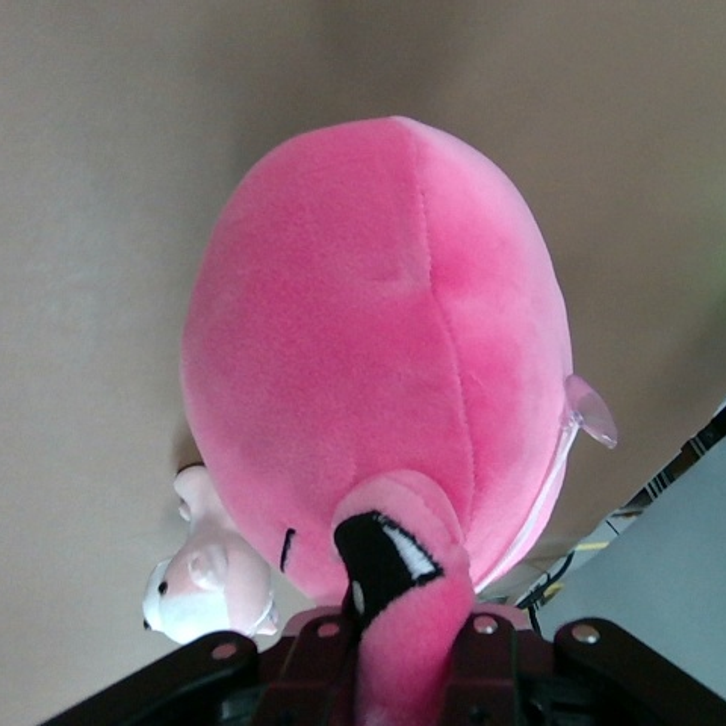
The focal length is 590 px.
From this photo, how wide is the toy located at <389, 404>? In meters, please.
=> 0.125 meters
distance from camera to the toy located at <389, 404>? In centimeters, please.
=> 16.1 centimeters
